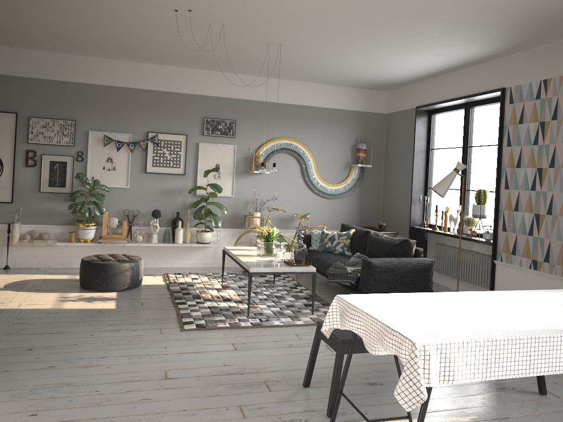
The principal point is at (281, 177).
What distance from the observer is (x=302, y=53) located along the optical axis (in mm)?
6068

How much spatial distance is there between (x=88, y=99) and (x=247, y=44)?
264cm

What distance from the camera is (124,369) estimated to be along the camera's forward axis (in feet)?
11.4

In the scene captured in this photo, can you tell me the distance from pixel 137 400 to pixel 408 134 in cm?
584

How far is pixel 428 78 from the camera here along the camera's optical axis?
23.4 ft

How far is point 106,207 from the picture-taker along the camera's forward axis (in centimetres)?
702

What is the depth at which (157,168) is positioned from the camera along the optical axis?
720 centimetres

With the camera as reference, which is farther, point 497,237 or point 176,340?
point 497,237

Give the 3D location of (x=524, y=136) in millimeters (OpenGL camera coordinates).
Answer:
(2694, 458, -5399)

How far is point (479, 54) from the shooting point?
5.69 m

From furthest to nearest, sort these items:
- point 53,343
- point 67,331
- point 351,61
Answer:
point 351,61
point 67,331
point 53,343

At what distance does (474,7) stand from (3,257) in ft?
21.3

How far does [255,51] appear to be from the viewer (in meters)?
6.14

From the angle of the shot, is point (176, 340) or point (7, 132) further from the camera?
point (7, 132)

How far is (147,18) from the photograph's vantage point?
16.5ft

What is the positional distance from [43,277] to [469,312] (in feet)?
17.9

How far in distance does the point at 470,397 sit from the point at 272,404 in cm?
138

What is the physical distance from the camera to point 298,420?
2887mm

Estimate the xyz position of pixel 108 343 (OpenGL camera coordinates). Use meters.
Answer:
(-1.42, -1.36, -3.99)

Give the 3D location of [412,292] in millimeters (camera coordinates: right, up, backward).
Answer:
(1460, -1278, -5437)

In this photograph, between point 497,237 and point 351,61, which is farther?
point 351,61

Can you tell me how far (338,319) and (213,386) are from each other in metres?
1.14

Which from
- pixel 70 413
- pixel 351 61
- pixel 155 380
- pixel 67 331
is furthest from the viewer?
pixel 351 61
